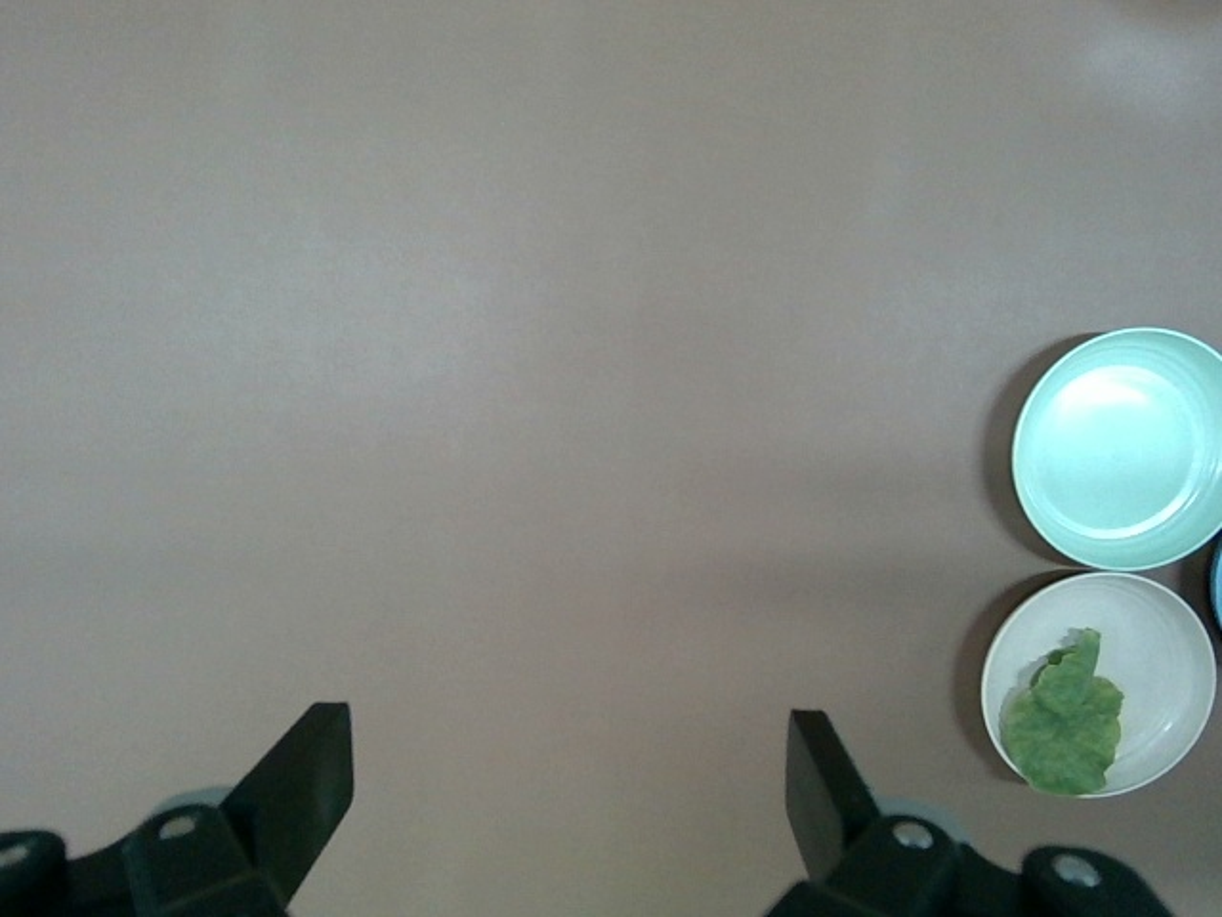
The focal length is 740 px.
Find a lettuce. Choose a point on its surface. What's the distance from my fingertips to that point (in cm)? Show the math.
Where the fingertips would meet: at (570, 746), depth: about 16.4 cm
Lettuce: at (1064, 721), depth: about 62.4 cm
Ahead = object depth - fingertip depth = 62.4 - 16.4 = 46.0 cm
Right of the fingertips: about 39.1 cm
Down from the fingertips: about 15.4 cm
Total distance = sqrt(ahead^2 + right^2 + down^2) = sqrt(46.0^2 + 39.1^2 + 15.4^2) = 62.3 cm
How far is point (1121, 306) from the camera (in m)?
0.60
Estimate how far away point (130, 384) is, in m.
0.61
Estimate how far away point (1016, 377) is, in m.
0.61
